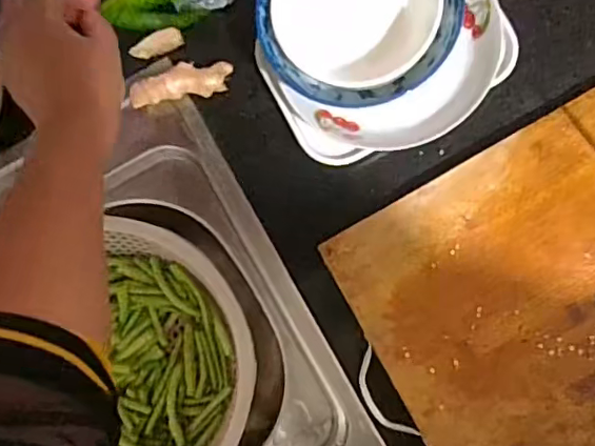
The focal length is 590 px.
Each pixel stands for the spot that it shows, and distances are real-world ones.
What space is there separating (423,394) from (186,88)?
0.322m

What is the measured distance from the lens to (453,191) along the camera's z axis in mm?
470

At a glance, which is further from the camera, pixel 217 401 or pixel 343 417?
pixel 217 401

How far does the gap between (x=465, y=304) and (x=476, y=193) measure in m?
0.091

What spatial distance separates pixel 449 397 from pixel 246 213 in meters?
0.227

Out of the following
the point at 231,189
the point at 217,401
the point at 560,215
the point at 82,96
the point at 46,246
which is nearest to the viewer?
the point at 46,246

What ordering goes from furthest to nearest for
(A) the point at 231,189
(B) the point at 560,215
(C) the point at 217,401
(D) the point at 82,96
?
(C) the point at 217,401 > (A) the point at 231,189 > (B) the point at 560,215 > (D) the point at 82,96

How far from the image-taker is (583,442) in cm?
43.4

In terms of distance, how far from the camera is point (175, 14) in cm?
53.7

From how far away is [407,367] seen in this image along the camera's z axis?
0.460 meters

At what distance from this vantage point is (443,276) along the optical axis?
0.465m

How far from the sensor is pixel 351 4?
449 mm

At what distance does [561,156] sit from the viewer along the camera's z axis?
18.09 inches

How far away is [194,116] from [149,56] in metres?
0.065

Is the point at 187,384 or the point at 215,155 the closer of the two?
the point at 215,155

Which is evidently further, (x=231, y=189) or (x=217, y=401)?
(x=217, y=401)

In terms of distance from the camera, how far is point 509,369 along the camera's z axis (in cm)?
45.2

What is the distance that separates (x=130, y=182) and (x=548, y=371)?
38.8cm

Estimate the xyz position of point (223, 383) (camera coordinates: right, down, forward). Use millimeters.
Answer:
(-70, 157, 583)

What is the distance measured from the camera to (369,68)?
0.437 metres

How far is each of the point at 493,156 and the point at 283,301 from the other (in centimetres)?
21.4

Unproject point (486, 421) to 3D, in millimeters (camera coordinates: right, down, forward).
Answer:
(149, 158, 449)

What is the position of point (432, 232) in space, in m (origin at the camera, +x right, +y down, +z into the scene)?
(0.110, 0.008, 0.468)
